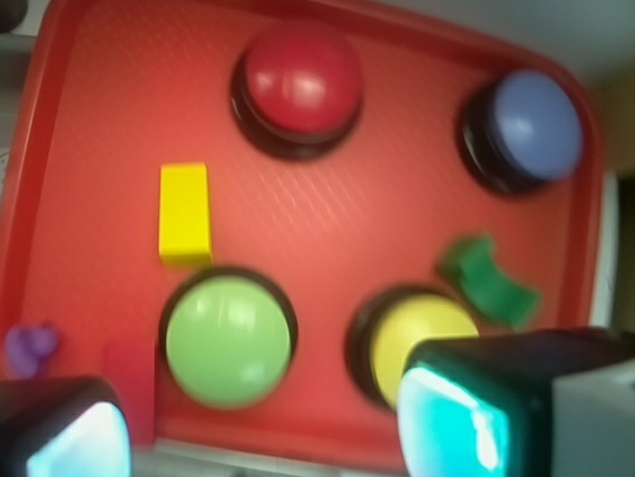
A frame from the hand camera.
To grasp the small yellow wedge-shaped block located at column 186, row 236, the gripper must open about 0.030 m.
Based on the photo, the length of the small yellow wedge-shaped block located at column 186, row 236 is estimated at 0.064 m.
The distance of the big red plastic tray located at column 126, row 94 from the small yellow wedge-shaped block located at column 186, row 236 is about 0.109 m.
